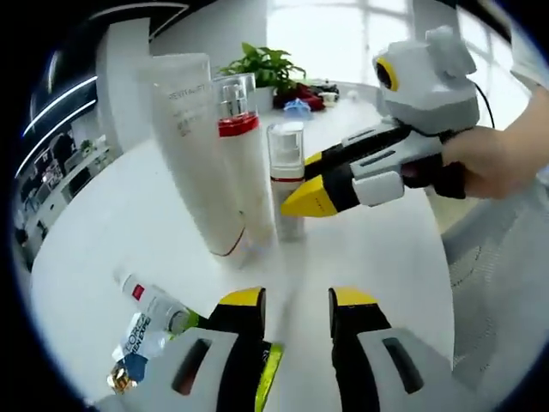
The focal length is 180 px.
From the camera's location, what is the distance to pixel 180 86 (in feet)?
0.216

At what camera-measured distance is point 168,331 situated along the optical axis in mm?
95

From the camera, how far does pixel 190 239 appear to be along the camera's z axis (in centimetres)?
20.2

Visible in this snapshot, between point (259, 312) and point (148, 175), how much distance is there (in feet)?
1.520

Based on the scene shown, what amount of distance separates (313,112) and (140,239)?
794 mm

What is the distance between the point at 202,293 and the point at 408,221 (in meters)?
0.270

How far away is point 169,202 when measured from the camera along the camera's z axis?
259 mm

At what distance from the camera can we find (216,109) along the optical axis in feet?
0.351

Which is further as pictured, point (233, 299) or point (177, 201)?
point (177, 201)

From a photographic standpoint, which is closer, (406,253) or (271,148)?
(271,148)

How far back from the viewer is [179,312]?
11.0cm

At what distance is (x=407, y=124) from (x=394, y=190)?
58mm

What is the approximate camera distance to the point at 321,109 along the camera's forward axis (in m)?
0.771

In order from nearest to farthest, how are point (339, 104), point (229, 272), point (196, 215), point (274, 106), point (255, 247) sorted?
point (196, 215) → point (229, 272) → point (255, 247) → point (274, 106) → point (339, 104)

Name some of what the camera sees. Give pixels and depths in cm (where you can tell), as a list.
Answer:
- red ring (238,126)
- white table (129,215)
- tall white tube (190,147): 8.7 cm
- clear cap (286,146)

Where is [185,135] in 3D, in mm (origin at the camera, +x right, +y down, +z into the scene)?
(-59, -42, 81)

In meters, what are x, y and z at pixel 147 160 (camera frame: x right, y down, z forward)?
(-0.464, -0.162, 0.431)

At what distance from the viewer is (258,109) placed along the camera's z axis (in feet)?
2.457
